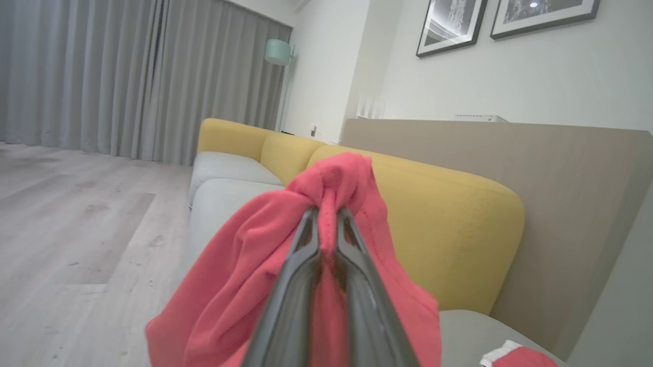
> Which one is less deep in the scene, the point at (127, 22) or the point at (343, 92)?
The point at (343, 92).
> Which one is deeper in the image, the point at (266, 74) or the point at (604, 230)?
The point at (266, 74).
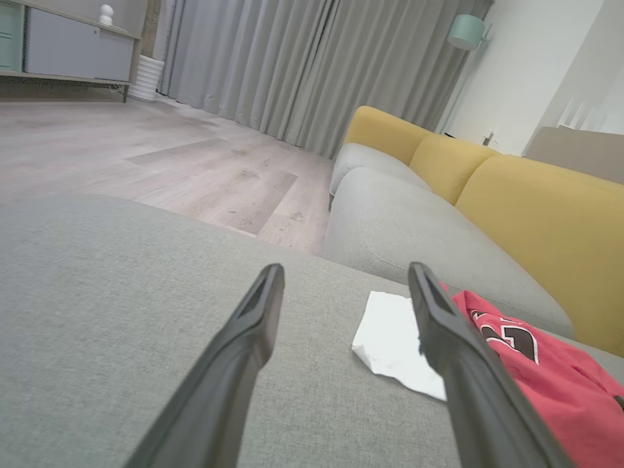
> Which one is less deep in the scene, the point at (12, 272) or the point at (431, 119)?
The point at (12, 272).
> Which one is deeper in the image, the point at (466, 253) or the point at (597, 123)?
The point at (597, 123).
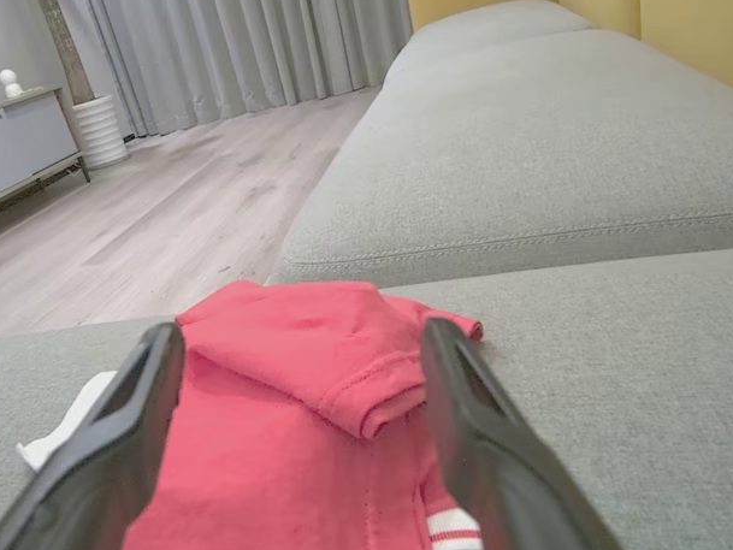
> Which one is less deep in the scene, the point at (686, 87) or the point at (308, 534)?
The point at (308, 534).
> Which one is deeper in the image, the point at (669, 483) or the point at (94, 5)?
The point at (94, 5).
